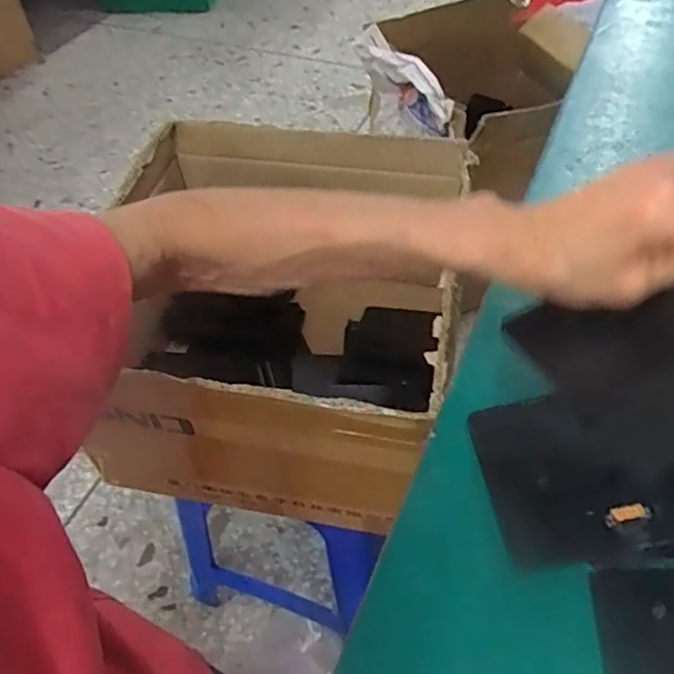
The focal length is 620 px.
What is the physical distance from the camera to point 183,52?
2648 millimetres

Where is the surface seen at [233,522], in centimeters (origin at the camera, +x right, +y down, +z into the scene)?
(-19.6, 35.2, 116.8)

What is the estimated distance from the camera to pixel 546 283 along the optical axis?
1.003ft

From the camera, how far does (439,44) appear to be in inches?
58.58

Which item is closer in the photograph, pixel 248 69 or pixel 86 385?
pixel 86 385

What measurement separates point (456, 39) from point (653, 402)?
1382mm

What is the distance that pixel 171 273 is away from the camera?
0.371 metres

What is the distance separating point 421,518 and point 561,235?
0.580 feet

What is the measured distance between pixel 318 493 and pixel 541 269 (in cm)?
38.8

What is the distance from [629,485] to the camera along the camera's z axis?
34.1 centimetres

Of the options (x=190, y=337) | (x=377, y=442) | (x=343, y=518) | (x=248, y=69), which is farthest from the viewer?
(x=248, y=69)

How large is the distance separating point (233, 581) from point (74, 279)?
2.618ft

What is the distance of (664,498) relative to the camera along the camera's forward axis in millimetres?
332

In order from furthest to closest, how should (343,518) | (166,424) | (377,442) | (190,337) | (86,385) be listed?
1. (190,337)
2. (343,518)
3. (166,424)
4. (377,442)
5. (86,385)

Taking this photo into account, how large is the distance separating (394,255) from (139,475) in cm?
45.5

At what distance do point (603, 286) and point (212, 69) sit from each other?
249.9 centimetres

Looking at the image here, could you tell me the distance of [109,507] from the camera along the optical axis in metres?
1.206

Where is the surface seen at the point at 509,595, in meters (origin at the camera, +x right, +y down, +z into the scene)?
(0.092, 0.138, 0.329)

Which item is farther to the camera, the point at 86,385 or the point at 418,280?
the point at 418,280

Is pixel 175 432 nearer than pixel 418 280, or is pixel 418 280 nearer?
pixel 175 432

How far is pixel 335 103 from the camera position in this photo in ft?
7.662

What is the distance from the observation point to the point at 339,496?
2.019ft

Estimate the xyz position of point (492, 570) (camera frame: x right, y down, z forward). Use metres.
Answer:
(0.085, 0.128, 0.338)
